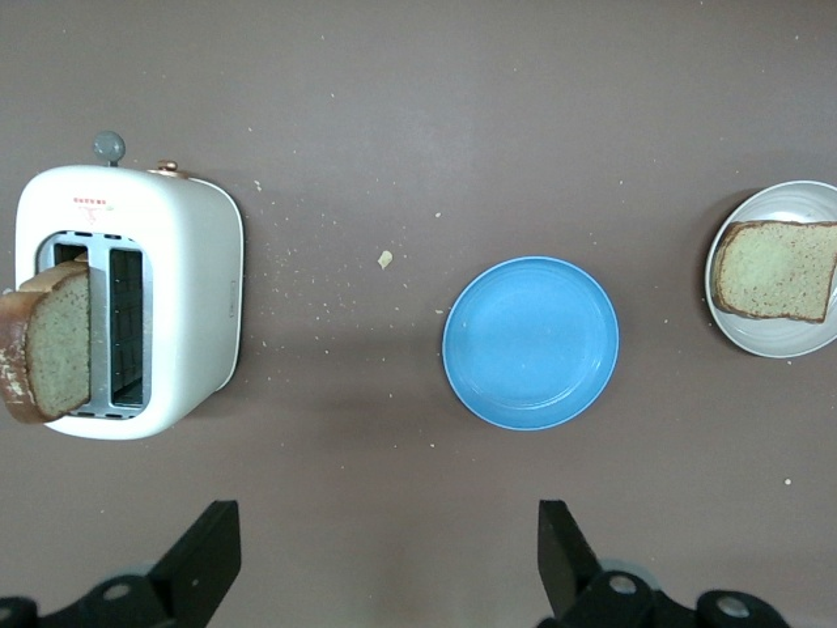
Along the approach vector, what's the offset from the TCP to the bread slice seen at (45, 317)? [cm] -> 18.5cm
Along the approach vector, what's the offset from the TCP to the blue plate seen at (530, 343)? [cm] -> 41.8cm
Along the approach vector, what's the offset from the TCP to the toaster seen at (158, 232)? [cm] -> 23.6cm
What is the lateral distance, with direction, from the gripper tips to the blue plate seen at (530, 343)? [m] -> right 0.133m
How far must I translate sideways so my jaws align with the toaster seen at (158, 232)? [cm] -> left 19.4cm
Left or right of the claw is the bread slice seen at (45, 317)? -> left
